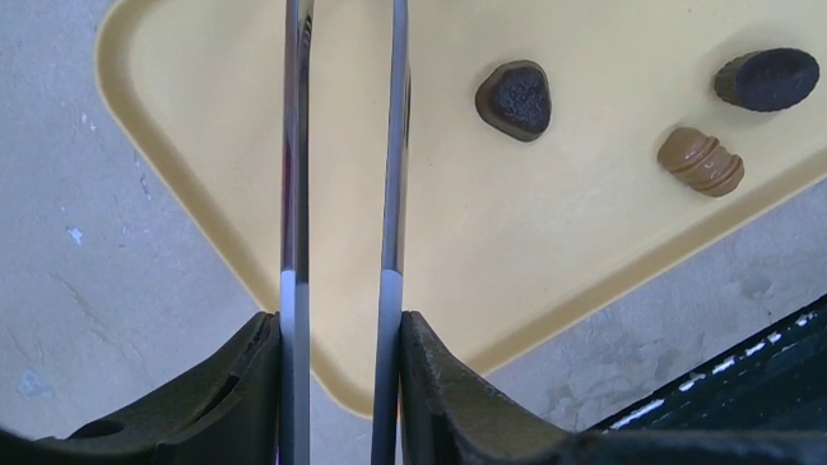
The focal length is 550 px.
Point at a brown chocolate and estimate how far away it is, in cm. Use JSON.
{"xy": [695, 158], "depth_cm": 22.6}
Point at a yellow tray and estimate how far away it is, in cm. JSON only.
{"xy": [552, 219], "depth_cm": 24.6}
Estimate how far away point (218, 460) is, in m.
0.079
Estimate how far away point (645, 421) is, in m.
0.273
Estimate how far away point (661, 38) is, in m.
0.225
